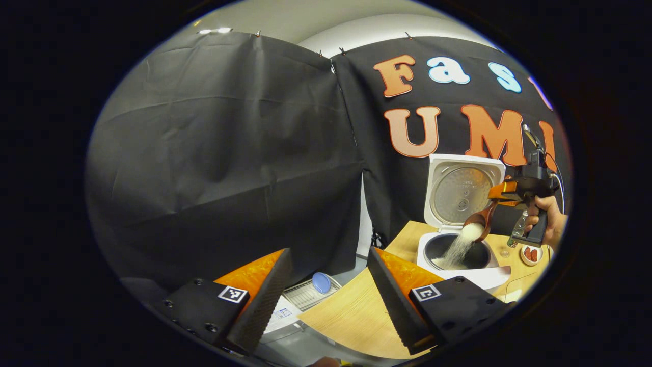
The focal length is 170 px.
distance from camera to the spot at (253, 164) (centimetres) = 51.5
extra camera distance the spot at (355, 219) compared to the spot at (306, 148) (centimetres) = 38.0
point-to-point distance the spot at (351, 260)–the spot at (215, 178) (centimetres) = 119.5
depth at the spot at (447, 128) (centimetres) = 56.7
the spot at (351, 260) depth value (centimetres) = 118.5
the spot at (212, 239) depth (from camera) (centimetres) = 39.8
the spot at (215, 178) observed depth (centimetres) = 41.2
